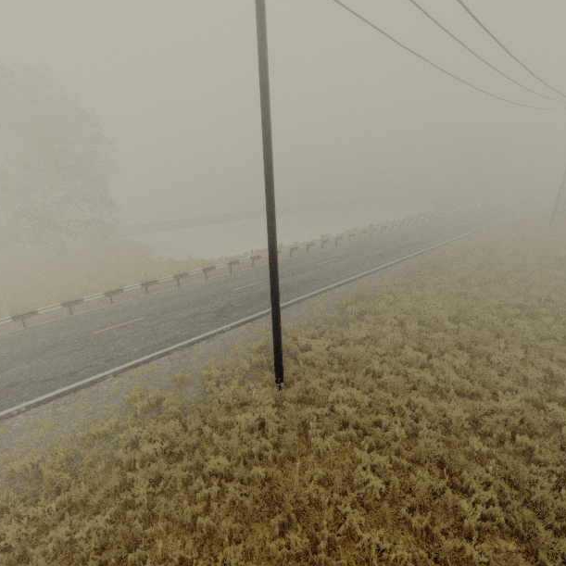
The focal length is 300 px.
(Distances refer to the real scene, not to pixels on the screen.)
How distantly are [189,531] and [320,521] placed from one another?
268 centimetres

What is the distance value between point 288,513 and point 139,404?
209 inches

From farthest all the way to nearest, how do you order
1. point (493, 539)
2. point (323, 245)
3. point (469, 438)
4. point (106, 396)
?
point (323, 245) → point (106, 396) → point (469, 438) → point (493, 539)

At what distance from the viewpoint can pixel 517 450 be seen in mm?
7339

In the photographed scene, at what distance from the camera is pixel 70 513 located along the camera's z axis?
21.0ft

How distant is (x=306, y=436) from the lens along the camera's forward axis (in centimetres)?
804

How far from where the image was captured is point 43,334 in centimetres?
1358

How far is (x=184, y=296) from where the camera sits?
17300mm

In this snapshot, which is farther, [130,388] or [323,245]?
[323,245]

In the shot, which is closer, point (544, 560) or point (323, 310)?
point (544, 560)

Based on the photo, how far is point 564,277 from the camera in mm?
17616

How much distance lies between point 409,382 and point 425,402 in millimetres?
993

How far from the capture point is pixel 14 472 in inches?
278

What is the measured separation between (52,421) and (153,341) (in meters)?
4.49

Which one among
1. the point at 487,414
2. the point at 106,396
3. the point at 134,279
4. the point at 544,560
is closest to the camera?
the point at 544,560

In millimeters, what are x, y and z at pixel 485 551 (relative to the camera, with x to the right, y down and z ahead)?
(3601, 4768, 5222)

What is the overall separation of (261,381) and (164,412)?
319cm

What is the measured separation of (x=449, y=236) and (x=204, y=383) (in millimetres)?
29137

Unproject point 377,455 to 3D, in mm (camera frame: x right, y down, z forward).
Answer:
(2172, 3959, 6774)

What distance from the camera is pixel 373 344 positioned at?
12.1 m
